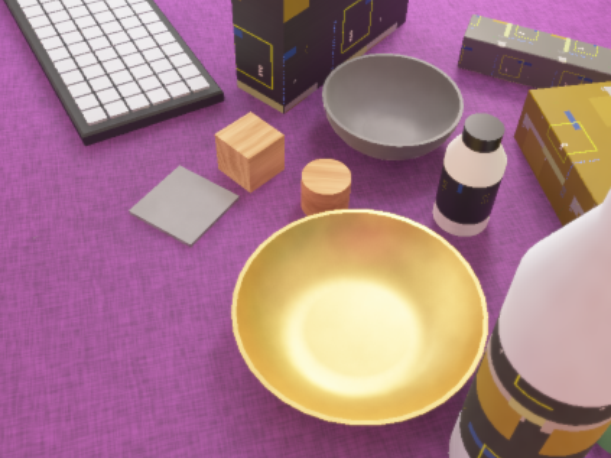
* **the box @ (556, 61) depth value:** 68cm
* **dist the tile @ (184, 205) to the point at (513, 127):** 31cm
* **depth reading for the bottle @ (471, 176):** 54cm
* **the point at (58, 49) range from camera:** 70cm
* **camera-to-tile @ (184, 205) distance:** 60cm
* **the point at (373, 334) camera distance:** 52cm
